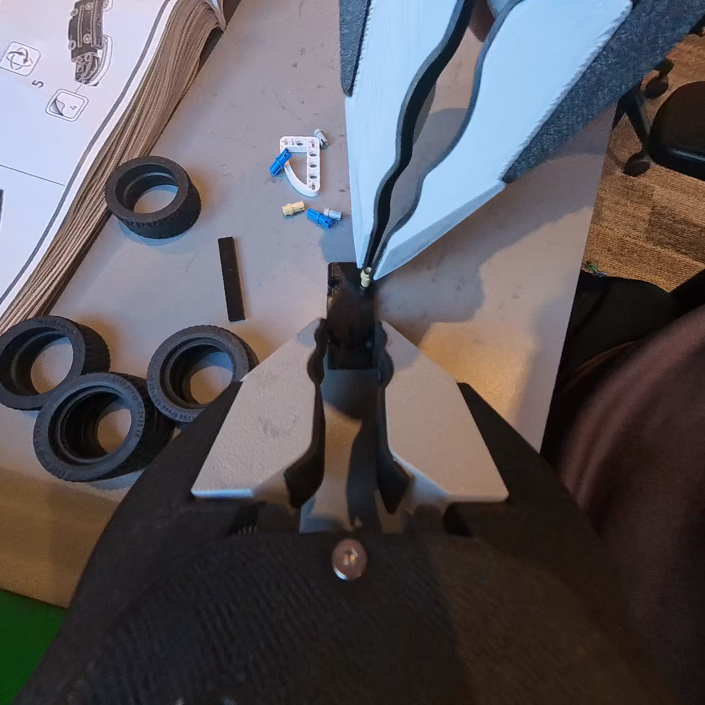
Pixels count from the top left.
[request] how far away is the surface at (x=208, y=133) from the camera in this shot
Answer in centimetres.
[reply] 18.0
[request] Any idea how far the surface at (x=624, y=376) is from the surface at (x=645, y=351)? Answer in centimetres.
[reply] 2.0
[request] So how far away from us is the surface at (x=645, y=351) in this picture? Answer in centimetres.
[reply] 17.5
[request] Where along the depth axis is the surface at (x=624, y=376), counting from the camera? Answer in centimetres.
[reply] 17.4
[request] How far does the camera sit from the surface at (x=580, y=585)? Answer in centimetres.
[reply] 5.0
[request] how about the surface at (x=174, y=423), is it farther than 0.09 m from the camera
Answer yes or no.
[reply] yes
